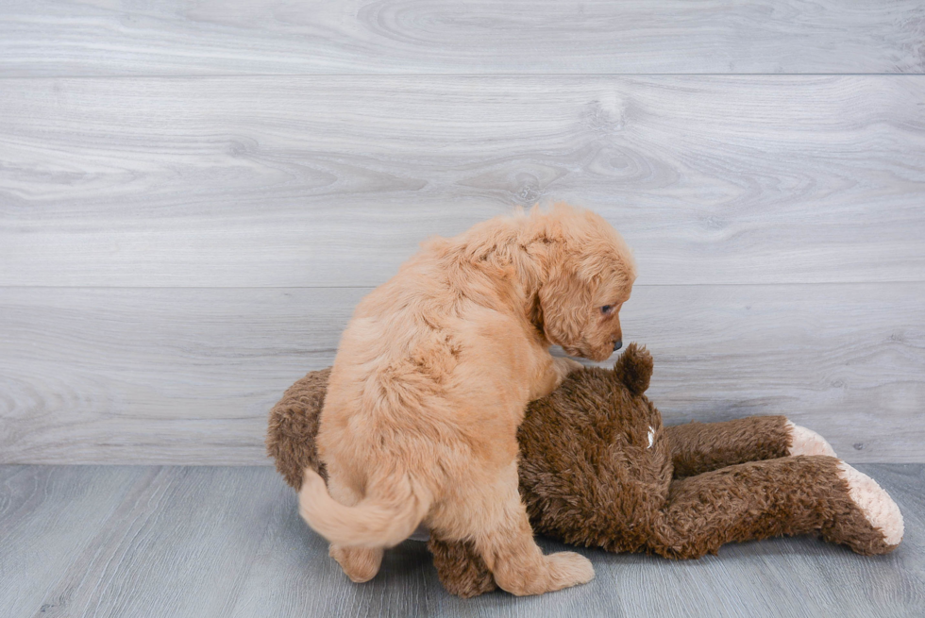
the brown teddy bear longest dimension = 49.0 cm
